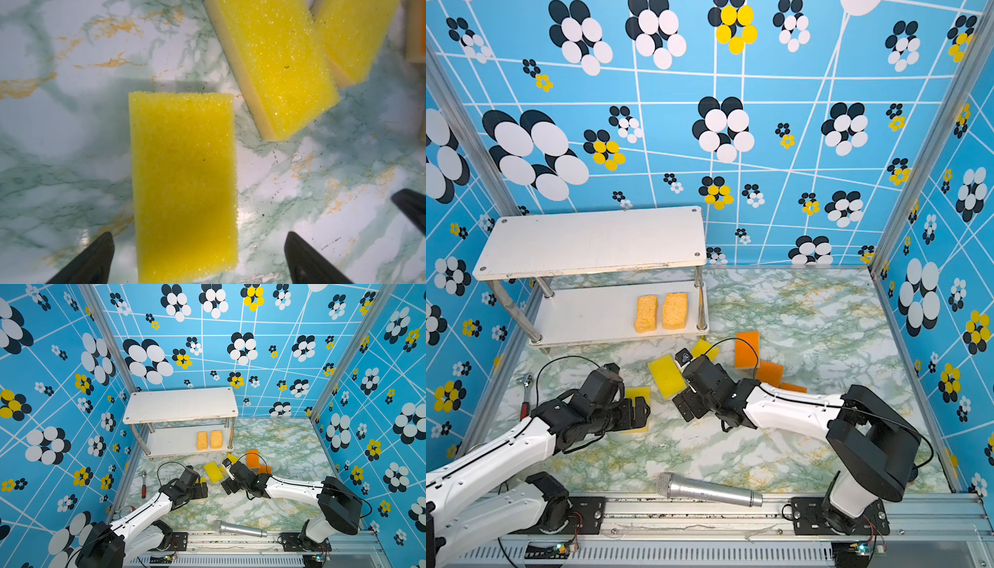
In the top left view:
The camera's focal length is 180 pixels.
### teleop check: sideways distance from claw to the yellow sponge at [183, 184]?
left by 0.8 cm

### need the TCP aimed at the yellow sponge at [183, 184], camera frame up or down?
up

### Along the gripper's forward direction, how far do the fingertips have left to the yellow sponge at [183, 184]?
2.7 cm

